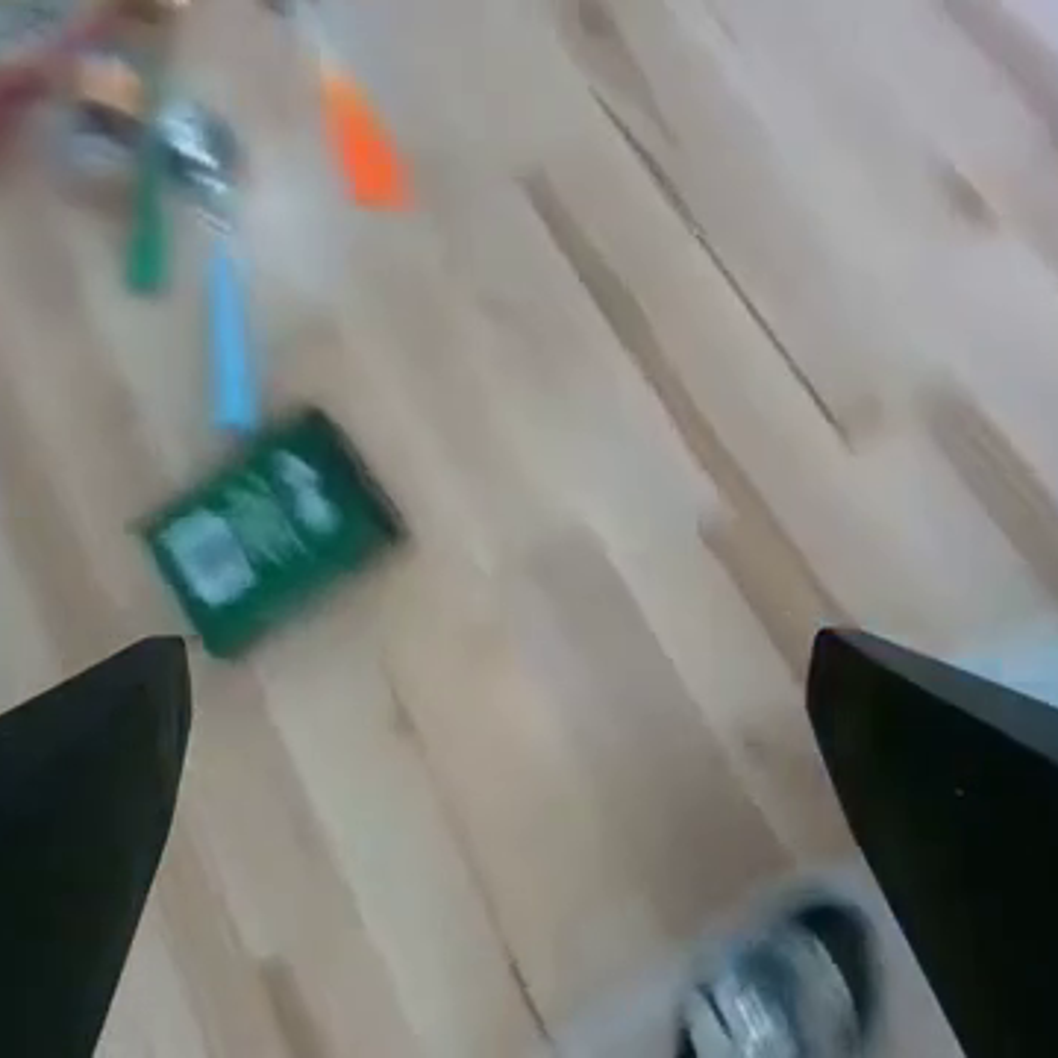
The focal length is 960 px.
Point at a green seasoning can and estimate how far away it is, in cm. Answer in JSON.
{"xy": [283, 524], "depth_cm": 33.3}
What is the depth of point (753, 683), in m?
0.31
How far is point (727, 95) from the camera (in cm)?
36.3
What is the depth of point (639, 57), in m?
0.38
